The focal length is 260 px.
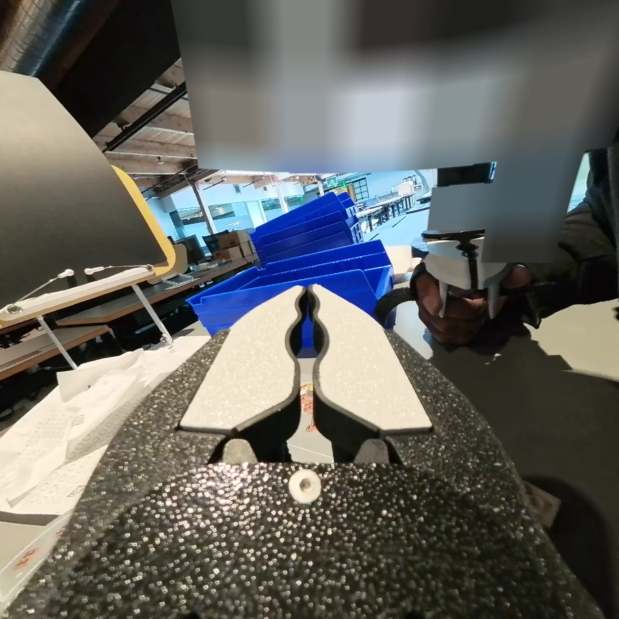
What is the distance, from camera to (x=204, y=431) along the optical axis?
6.2 cm

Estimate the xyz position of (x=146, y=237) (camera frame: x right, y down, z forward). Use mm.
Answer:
(-326, -145, 521)

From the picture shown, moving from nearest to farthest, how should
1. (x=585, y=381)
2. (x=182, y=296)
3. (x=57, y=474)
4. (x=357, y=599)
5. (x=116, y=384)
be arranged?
1. (x=357, y=599)
2. (x=585, y=381)
3. (x=57, y=474)
4. (x=116, y=384)
5. (x=182, y=296)

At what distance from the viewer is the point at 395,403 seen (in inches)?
2.71

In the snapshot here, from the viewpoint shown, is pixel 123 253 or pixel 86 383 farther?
pixel 123 253

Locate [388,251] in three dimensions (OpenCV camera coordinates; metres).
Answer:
(0.177, -0.128, 0.579)

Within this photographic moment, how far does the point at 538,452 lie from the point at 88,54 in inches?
154.37

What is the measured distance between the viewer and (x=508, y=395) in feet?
0.68

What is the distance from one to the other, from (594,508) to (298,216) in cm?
69.6

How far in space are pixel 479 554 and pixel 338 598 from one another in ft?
0.08

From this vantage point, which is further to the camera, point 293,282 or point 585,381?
point 293,282

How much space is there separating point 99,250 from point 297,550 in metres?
0.58

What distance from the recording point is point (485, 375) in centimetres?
23.5

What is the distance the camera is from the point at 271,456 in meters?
0.20

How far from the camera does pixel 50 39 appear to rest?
1928 mm

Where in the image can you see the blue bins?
[323, 280]

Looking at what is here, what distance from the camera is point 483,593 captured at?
3.8 cm

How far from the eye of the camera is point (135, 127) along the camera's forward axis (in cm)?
413.6
